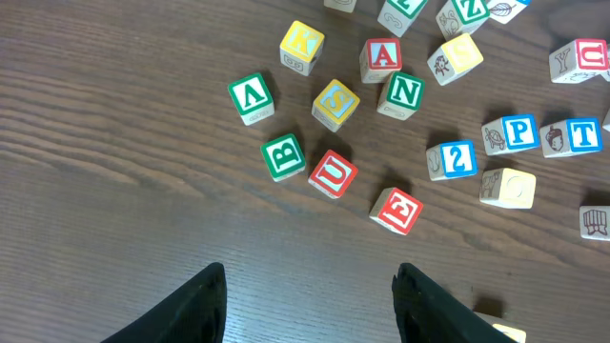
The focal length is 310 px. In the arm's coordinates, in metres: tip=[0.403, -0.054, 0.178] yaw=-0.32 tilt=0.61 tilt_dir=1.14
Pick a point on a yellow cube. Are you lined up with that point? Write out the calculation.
Yellow cube: at (509, 184)
Spot straight below the gripper: (290, 239)
Offset right in the picture ≈ 0.185 m
Offset up in the picture ≈ 0.049 m
Picture right, in the arm's axes = (cos(yaw), sin(yaw)) = (cos(-0.32), sin(-0.32)) = (0.949, -0.315)
Picture up, in the arm's axes = (-sin(yaw), cos(yaw)) = (0.315, 0.949)
Move = offset right × picture right + offset up × picture up = 0.185 × (0.949, -0.315) + 0.049 × (0.315, 0.949) = (0.191, -0.012) m
Goal = tip + move = (0.403, -0.054) + (0.191, -0.012) = (0.594, -0.066) m
Distance to move = √(0.191² + (-0.012)²) = 0.191 m
Lined up (within 0.02 m)? 0.191 ≥ 0.02, so no
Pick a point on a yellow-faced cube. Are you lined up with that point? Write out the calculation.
Yellow-faced cube: at (335, 103)
Spot straight below the gripper: (290, 239)
Offset right in the picture ≈ 0.036 m
Offset up in the picture ≈ 0.115 m
Picture right, in the arm's axes = (cos(yaw), sin(yaw)) = (cos(-0.32), sin(-0.32)) = (0.949, -0.315)
Picture up, in the arm's axes = (-sin(yaw), cos(yaw)) = (0.315, 0.949)
Move = offset right × picture right + offset up × picture up = 0.036 × (0.949, -0.315) + 0.115 × (0.315, 0.949) = (0.070, 0.098) m
Goal = tip + move = (0.403, -0.054) + (0.070, 0.098) = (0.473, 0.044) m
Distance to move = √(0.070² + 0.098²) = 0.120 m
Lined up (within 0.02 m)? 0.120 ≥ 0.02, so no
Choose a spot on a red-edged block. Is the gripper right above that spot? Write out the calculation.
Red-edged block: at (335, 171)
Spot straight below the gripper: (290, 239)
Offset right in the picture ≈ 0.035 m
Offset up in the picture ≈ 0.056 m
Picture right, in the arm's axes = (cos(yaw), sin(yaw)) = (cos(-0.32), sin(-0.32)) = (0.949, -0.315)
Picture up, in the arm's axes = (-sin(yaw), cos(yaw)) = (0.315, 0.949)
Move = offset right × picture right + offset up × picture up = 0.035 × (0.949, -0.315) + 0.056 × (0.315, 0.949) = (0.051, 0.042) m
Goal = tip + move = (0.403, -0.054) + (0.051, 0.042) = (0.454, -0.012) m
Distance to move = √(0.051² + 0.042²) = 0.066 m
Lined up (within 0.02 m)? 0.066 ≥ 0.02, so no
